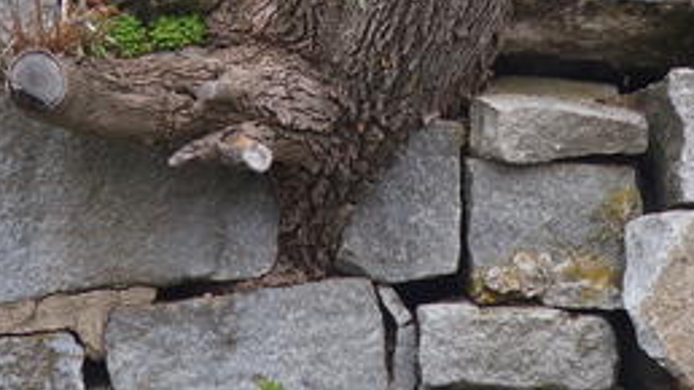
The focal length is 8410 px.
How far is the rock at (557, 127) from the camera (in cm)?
1310.0
